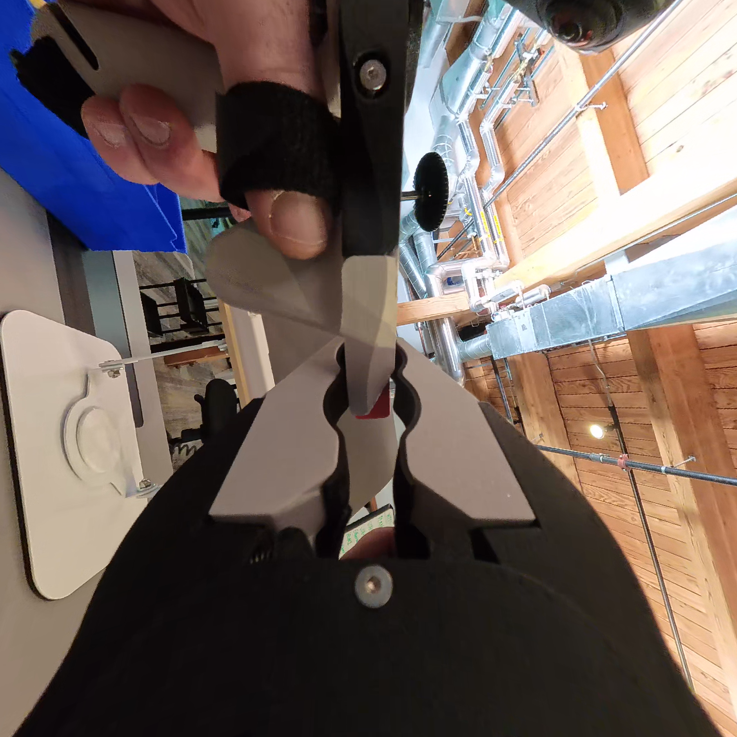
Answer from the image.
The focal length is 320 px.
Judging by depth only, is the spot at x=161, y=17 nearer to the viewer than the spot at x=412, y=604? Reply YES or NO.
NO
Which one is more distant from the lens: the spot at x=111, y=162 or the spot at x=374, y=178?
The spot at x=111, y=162
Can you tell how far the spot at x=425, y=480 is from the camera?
Approximately 2.8 in
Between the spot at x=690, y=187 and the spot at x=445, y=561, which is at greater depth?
The spot at x=690, y=187
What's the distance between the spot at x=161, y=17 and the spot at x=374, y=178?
Approximately 3.3 in
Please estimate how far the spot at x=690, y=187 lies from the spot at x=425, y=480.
Approximately 88.6 in
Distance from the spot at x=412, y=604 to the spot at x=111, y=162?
Approximately 6.2 in
